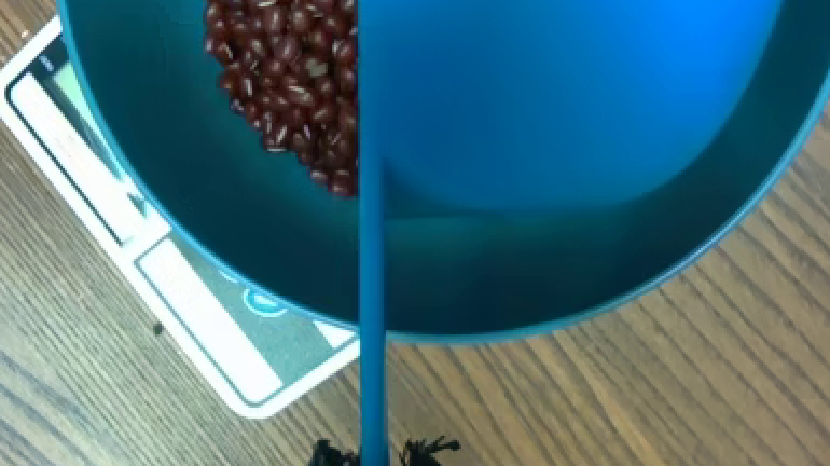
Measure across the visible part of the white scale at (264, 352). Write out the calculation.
True size ≈ 15.3 cm
Edges: (5, 67), (310, 390)
Apparent size = √((310 - 5)² + (390 - 67)²) = 444 px
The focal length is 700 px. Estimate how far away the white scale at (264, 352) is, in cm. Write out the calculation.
Depth = focal length · true size / apparent size = 700 · 15.3 / 444 = 24.1 cm
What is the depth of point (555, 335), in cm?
25.4
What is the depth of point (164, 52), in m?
0.179
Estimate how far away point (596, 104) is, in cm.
16.4
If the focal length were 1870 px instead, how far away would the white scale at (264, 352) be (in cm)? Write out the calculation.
Depth = focal length · true size / apparent size = 1870 · 15.3 / 444 = 64.4 cm
